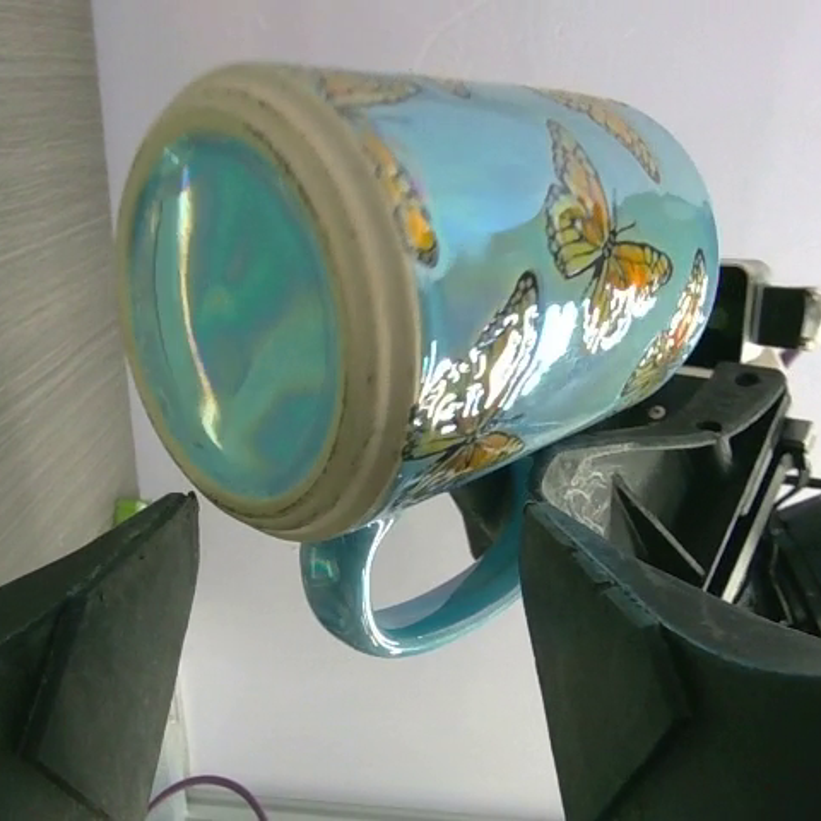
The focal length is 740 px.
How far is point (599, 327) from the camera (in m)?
0.133
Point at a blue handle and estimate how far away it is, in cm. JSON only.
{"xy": [411, 628], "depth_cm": 17.0}
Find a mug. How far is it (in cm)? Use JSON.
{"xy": [419, 252], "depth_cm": 9.8}
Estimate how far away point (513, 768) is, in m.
0.805
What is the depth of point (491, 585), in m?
0.183
